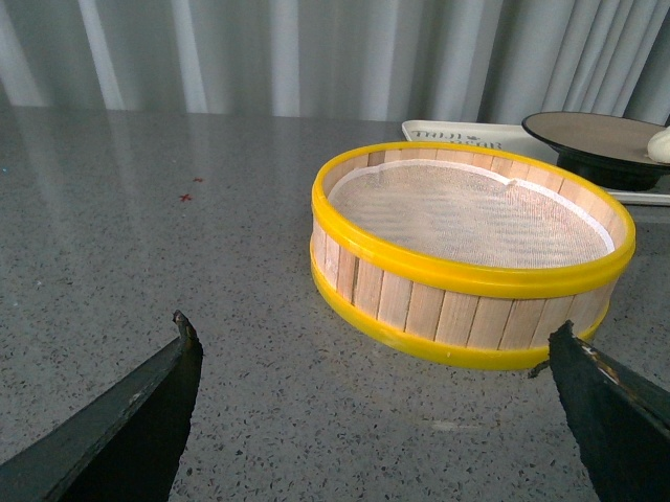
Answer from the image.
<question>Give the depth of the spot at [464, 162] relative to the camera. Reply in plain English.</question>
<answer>39.0 centimetres, roughly.</answer>
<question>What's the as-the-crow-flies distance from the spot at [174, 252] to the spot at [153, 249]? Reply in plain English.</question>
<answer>Looks like 1.9 centimetres.</answer>
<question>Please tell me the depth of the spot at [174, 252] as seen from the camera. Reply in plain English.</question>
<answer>The depth is 33.4 centimetres.</answer>
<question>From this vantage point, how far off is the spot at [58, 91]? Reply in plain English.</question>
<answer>It's roughly 70.5 centimetres from the lens.</answer>
